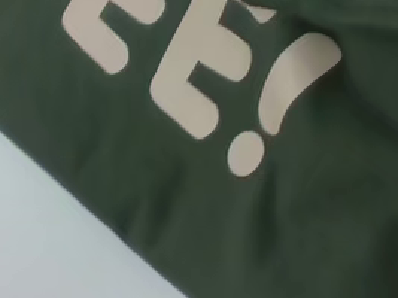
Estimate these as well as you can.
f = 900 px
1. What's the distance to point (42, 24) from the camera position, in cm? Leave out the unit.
32.4
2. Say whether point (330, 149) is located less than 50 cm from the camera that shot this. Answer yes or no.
Yes.
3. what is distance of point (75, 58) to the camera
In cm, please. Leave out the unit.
31.6
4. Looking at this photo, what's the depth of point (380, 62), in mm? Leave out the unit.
256
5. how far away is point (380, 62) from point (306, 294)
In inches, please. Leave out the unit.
2.7
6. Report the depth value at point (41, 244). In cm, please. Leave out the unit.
32.0
